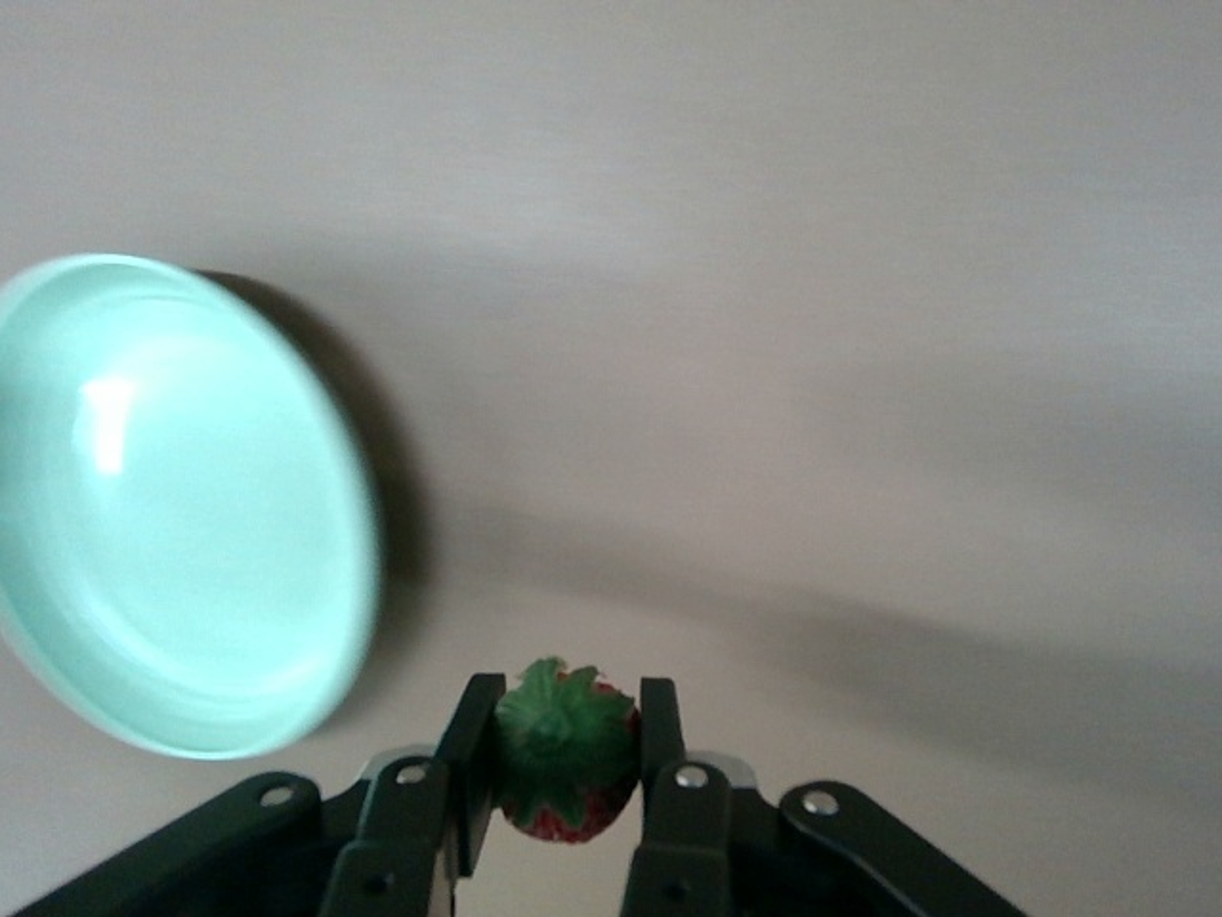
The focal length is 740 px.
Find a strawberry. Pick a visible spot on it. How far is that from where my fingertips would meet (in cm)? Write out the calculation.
Where the fingertips would meet: at (570, 746), depth ~ 16.4 cm
Strawberry: at (566, 726), depth ~ 13.5 cm
Forward = object depth - fingertip depth = 13.5 - 16.4 = -2.9 cm
Right of the fingertips ~ 0.1 cm
Down from the fingertips ~ -1.5 cm
Total distance = sqrt(forward**2 + right**2 + down**2) = sqrt((-2.9)**2 + 0.1**2 + (-1.5)**2) = 3.3 cm
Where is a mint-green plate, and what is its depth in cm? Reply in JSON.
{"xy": [188, 524], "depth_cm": 30.0}
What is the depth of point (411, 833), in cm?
9.8
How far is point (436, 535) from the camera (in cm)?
27.1
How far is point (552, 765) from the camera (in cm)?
13.4
